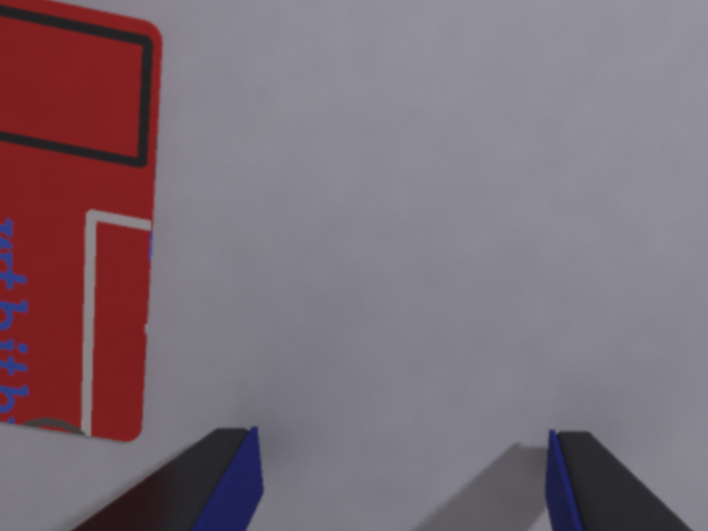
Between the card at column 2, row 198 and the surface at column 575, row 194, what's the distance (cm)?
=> ~10.8 centimeters
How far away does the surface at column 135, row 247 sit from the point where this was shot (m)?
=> 0.125 meters, roughly.
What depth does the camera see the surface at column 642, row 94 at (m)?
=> Depth: 0.100 meters.
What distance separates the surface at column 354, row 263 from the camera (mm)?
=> Approximately 119 millimeters.
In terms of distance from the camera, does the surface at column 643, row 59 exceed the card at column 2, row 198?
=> No
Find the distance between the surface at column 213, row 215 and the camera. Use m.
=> Somewhere near 0.121 meters.
